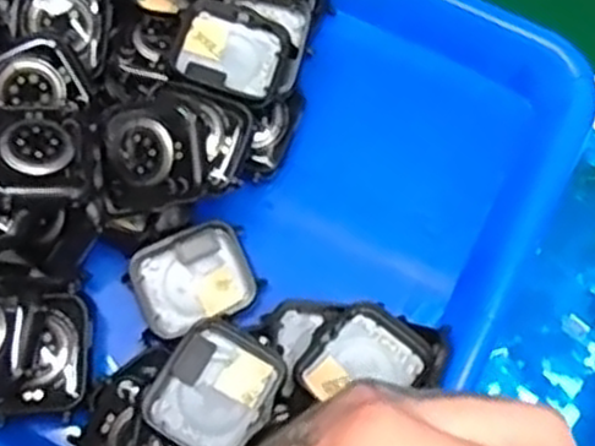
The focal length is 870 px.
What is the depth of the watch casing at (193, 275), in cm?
33.2
